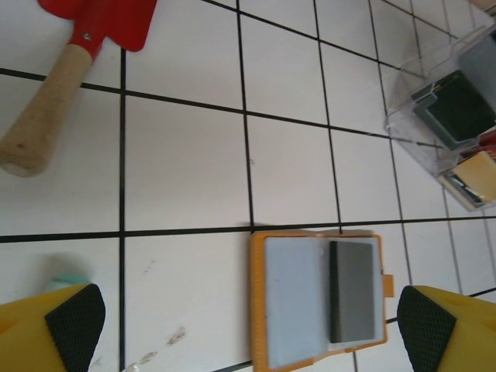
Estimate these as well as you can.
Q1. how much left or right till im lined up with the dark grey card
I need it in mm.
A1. right 95 mm

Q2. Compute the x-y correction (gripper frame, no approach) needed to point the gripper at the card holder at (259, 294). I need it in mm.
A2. right 7 mm; down 99 mm

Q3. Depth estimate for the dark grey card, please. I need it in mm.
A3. 274 mm

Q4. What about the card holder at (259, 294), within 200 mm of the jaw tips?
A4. yes

